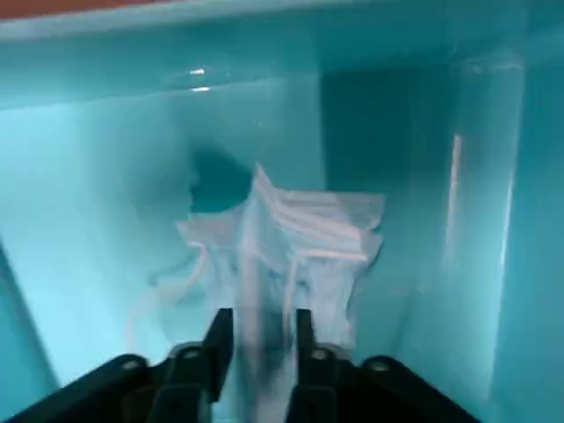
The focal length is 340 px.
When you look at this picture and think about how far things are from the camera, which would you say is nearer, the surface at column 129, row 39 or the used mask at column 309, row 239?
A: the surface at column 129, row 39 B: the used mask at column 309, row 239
A
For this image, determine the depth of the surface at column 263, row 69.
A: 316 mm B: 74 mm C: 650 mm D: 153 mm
D
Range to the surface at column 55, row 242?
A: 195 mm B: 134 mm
A
